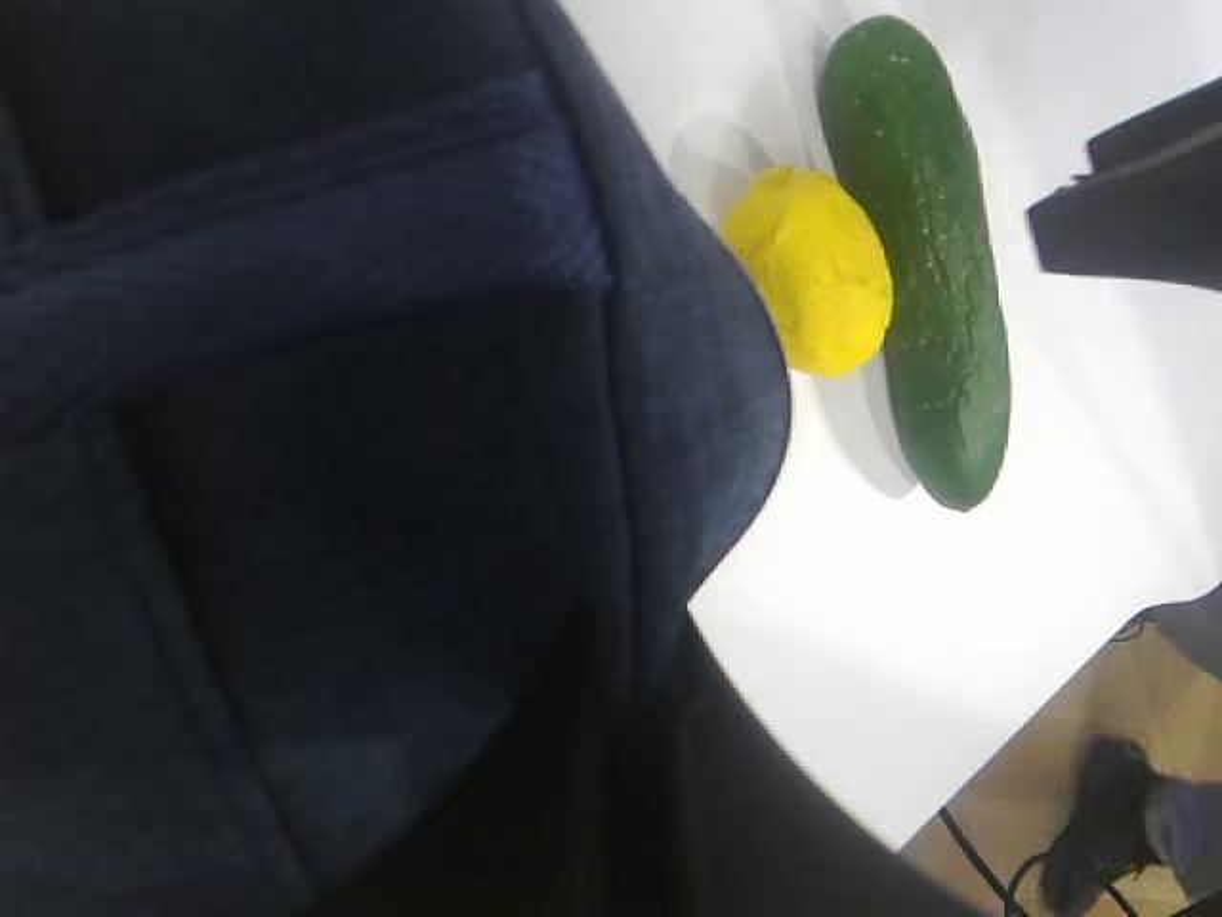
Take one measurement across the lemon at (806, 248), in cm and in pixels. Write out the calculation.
Actual size ≈ 6.6 cm
Edges: (766, 171), (865, 362)
Size in the image = √((865 − 766)² + (362 − 171)²) = 215 px
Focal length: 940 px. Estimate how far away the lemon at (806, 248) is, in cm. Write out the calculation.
Distance from the camera = focal length × actual size / size in the image = 940 × 6.6 / 215 = 28.9 cm
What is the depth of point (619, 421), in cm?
10.1
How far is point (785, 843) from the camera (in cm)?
6.9
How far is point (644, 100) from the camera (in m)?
0.284
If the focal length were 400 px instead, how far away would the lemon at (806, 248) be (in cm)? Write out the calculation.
Distance from the camera = focal length × actual size / size in the image = 400 × 6.6 / 215 = 12.3 cm
